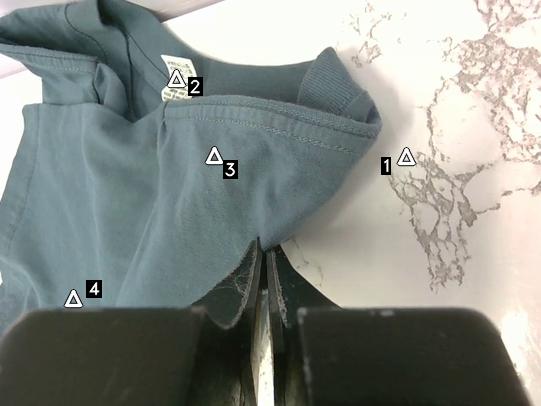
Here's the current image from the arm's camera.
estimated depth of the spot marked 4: 23.7 cm
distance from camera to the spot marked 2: 18.3 cm
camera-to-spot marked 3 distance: 15.5 cm
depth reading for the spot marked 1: 13.2 cm
